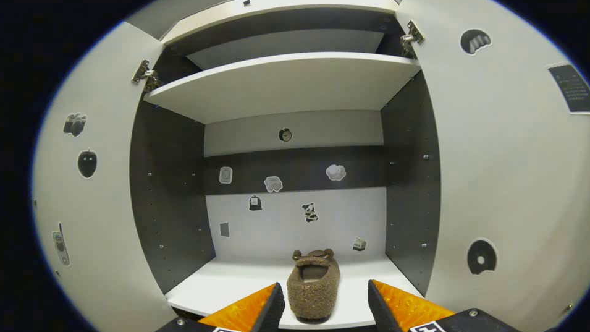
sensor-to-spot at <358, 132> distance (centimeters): 51.9
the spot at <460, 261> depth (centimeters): 14.6
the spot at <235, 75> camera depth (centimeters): 32.3
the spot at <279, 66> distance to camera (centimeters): 30.9
